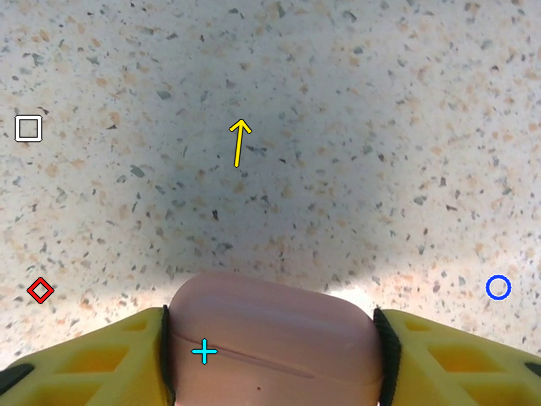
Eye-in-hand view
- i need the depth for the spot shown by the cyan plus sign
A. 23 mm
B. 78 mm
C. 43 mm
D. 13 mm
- B.
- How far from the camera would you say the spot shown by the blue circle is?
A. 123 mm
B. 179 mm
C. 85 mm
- A.
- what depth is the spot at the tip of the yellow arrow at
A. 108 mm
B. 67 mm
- A.
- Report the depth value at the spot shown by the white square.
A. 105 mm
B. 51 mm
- A.
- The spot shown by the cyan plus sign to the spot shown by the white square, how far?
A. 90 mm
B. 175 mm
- A.
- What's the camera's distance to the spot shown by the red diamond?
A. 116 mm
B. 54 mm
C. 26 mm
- A.
